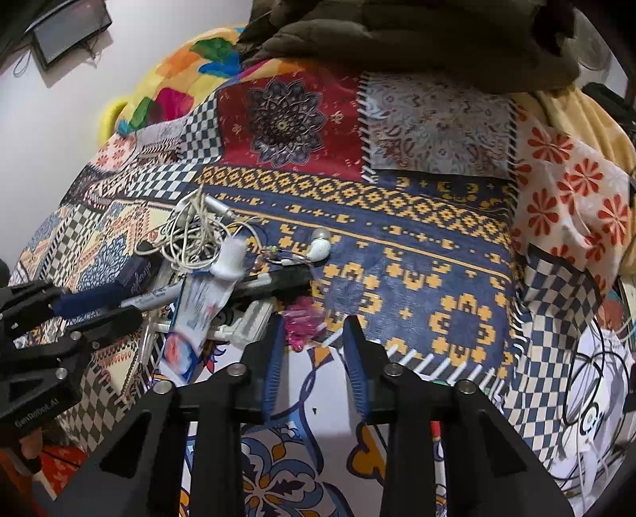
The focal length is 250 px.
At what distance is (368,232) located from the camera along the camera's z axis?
0.154 meters

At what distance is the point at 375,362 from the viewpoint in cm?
8.2

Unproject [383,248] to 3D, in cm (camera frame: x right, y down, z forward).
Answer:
(4.5, -0.9, 14.6)

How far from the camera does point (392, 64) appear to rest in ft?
0.548

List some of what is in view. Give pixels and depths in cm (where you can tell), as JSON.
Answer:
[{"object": "dark jacket", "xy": [417, 35]}, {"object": "wall", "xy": [52, 131]}, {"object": "earbud", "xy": [320, 248], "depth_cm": 14.3}, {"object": "crumpled pink wrapper", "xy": [301, 318], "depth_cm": 13.4}, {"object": "marker", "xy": [158, 296], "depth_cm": 12.9}]

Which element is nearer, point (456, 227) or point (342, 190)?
point (456, 227)

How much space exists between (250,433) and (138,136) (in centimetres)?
64.3

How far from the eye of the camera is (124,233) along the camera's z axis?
211mm

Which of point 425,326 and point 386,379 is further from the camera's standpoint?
point 425,326

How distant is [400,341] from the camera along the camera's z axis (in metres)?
0.118

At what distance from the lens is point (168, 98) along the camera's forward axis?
1.259ft

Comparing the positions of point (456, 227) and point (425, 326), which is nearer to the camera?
point (425, 326)

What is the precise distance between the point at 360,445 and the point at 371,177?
0.225m

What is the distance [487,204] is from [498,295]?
101 millimetres

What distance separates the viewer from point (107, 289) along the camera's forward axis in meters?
0.124

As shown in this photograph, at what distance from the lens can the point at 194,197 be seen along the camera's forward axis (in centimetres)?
14.4

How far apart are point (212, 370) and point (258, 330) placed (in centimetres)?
4.2

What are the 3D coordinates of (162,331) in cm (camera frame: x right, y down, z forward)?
(-10.3, 4.7, 14.4)
